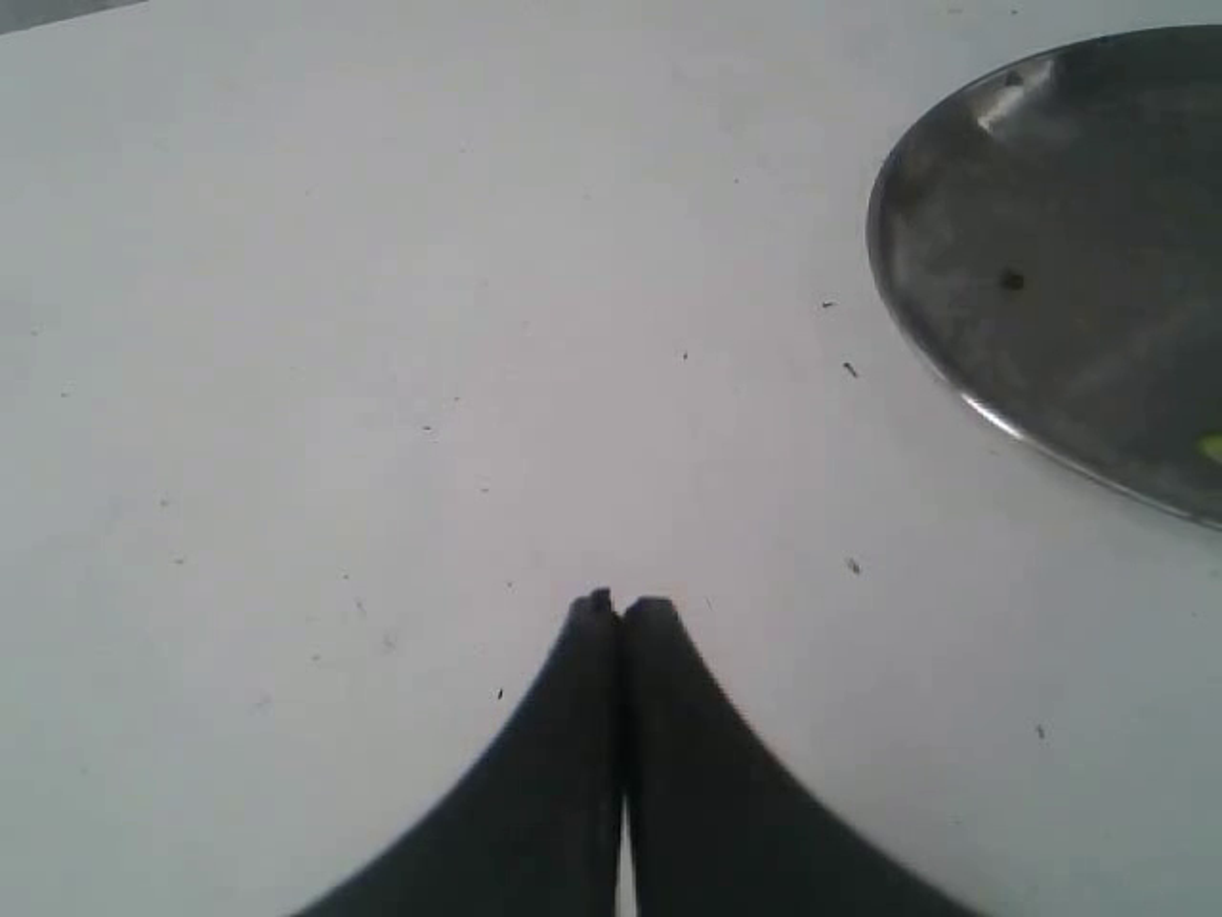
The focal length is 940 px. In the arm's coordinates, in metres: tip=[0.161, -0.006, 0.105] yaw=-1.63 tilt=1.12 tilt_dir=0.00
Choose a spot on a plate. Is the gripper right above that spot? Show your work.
Plate: at (1070, 230)
Spot straight below the gripper: below the picture
Gap right in the picture ~ 0.145 m
Gap up in the picture ~ 0.208 m
Picture right, in the arm's axes = (cos(yaw), sin(yaw)) = (cos(-1.63), sin(-1.63)) = (-0.059, -0.998)
Picture up, in the arm's axes = (-sin(yaw), cos(yaw)) = (0.998, -0.059)
Move = gap right * picture right + gap up * picture up = 0.145 * (-0.059, -0.998) + 0.208 * (0.998, -0.059) = (0.199, -0.157) m
Target = tip + move = (0.161, -0.006) + (0.199, -0.157) = (0.360, -0.163) m
Length of the move = sqrt(0.199**2 + (-0.157)**2) = 0.253 m
Lined up (within 0.02 m)? 0.253 >= 0.02, so no
